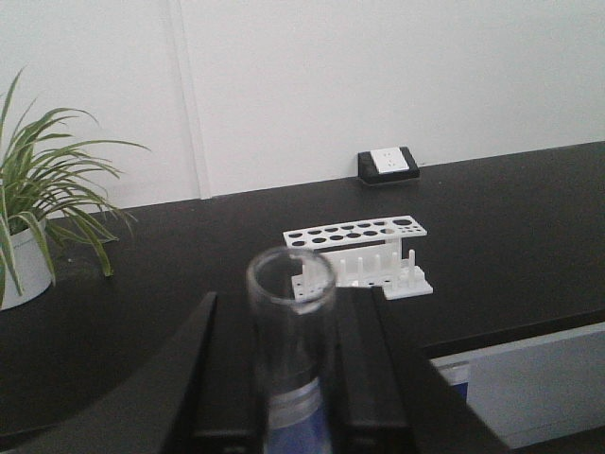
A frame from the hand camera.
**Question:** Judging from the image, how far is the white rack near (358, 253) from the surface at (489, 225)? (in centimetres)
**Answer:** 37.1 centimetres

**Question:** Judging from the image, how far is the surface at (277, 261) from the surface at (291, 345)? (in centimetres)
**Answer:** 2.0 centimetres

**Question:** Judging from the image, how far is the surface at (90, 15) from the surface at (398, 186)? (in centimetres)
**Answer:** 83.3 centimetres

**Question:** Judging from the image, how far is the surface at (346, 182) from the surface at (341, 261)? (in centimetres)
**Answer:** 58.3 centimetres

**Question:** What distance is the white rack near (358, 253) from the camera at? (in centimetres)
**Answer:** 73.7 centimetres

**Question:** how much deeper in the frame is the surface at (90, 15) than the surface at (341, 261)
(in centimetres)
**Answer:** 32.2 centimetres

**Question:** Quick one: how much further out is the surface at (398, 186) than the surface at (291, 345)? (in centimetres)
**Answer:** 112.5 centimetres

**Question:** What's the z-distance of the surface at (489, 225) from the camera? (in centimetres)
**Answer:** 95.9 centimetres

